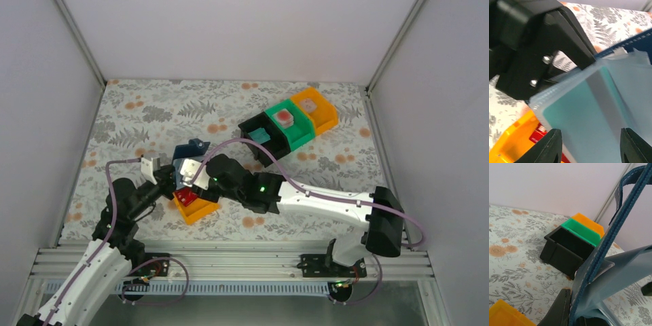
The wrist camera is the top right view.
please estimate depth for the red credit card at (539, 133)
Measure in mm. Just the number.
288
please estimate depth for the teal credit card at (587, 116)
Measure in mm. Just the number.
108
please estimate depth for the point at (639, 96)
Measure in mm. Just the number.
103
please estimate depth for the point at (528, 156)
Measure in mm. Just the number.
65
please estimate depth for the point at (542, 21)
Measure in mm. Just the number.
90
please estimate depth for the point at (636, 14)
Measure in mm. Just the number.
622
